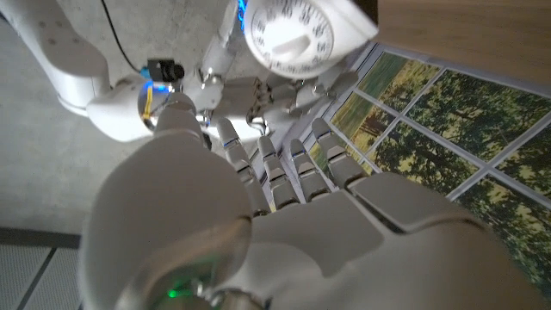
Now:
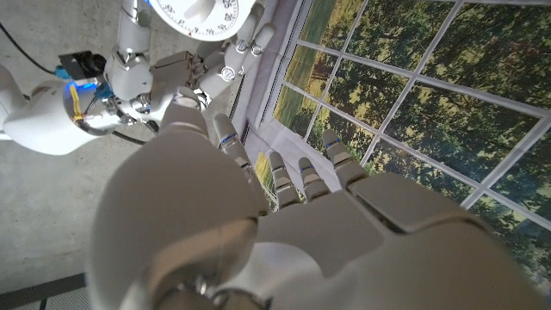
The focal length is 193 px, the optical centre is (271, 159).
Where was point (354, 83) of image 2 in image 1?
[407, 151]
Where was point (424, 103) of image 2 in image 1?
[494, 204]
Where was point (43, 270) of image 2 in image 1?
[64, 221]
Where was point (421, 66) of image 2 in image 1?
[499, 160]
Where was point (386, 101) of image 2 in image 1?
[444, 183]
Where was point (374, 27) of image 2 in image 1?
[446, 101]
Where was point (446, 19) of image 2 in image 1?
[544, 117]
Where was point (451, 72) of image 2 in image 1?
[541, 181]
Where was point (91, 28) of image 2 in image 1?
[173, 31]
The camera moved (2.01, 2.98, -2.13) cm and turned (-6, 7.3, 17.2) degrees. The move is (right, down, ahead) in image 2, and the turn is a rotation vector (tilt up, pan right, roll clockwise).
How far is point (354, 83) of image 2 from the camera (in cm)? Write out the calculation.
Match in image 1: (407, 151)
Lens distortion: small, but non-square pixels can throw off triangulation
Depth by eye ≈ 50.7 cm
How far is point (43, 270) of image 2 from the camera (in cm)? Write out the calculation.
Match in image 1: (64, 221)
Lens distortion: small, but non-square pixels can throw off triangulation
Depth by eye ≈ 92.6 cm
